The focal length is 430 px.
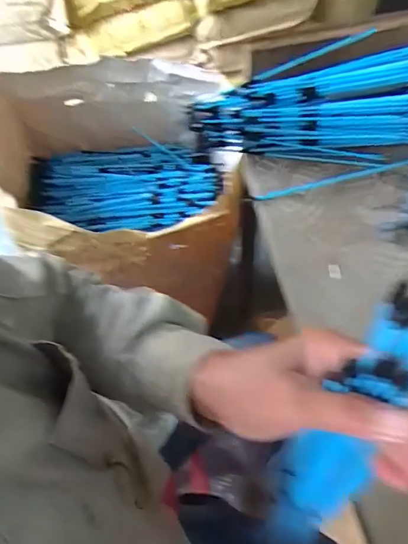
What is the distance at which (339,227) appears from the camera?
0.46 meters

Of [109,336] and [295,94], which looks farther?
[295,94]

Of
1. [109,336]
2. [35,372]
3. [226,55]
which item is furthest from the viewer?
[226,55]

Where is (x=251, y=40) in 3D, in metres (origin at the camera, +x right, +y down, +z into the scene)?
(0.146, -0.712, 1.319)

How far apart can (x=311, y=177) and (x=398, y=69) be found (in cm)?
13.5

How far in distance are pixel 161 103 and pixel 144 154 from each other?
106 mm

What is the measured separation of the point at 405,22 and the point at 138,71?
40.9 cm

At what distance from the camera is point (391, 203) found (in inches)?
18.59

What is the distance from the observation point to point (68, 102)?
740 millimetres

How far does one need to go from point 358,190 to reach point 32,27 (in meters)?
1.14

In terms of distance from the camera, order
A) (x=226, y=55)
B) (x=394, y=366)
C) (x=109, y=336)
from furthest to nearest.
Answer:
(x=226, y=55) → (x=109, y=336) → (x=394, y=366)

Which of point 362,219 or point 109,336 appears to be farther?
point 362,219

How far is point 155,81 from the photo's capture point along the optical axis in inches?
28.23

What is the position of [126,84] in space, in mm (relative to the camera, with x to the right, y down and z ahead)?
(-131, -318, 729)

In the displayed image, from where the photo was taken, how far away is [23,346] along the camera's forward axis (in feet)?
0.90

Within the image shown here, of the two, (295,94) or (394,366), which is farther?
(295,94)

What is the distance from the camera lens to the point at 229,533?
56.7 centimetres

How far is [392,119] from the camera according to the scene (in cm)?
46.8

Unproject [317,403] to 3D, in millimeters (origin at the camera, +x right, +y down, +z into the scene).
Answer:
(58, 68, 221)

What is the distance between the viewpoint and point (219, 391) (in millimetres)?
251

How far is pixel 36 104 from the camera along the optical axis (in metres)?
0.75

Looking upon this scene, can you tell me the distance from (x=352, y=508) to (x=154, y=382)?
0.734 feet

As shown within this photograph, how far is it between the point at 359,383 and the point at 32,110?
740 mm
